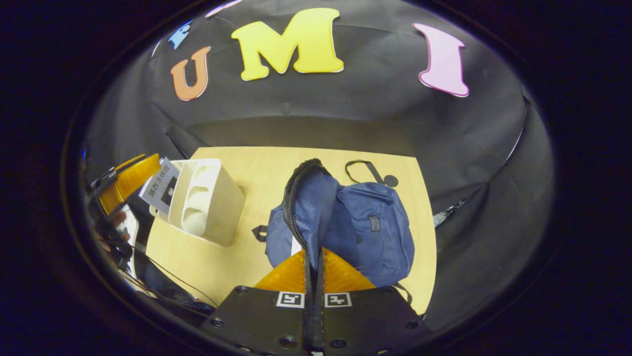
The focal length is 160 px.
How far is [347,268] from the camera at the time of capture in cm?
10.5

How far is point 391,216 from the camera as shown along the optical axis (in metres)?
0.417

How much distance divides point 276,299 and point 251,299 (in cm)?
1.3

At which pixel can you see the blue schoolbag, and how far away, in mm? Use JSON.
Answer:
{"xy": [365, 222], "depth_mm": 409}

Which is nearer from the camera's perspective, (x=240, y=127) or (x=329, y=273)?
(x=329, y=273)

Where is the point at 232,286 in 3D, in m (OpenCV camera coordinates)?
(-0.262, 0.340, 0.390)

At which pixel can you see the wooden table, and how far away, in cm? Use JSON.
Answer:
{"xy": [256, 168], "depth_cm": 67.1}

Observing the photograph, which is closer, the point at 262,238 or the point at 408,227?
the point at 408,227

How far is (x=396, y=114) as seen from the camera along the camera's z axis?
44.6 centimetres

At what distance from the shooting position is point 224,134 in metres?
0.693

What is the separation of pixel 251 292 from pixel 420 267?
1.662 ft

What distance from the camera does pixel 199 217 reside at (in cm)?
37.3

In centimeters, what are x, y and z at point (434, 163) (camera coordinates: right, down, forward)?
(54.9, -15.4, 57.7)

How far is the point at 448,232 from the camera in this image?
2.671 feet

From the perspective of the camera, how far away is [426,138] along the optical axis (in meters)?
0.486

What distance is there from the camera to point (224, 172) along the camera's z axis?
427 mm

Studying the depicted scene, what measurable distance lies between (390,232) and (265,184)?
18.73 inches

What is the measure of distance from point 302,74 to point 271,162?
430mm

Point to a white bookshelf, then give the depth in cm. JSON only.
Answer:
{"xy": [212, 202], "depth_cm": 37.4}

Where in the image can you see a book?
[160, 185]

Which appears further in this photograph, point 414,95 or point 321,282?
point 414,95
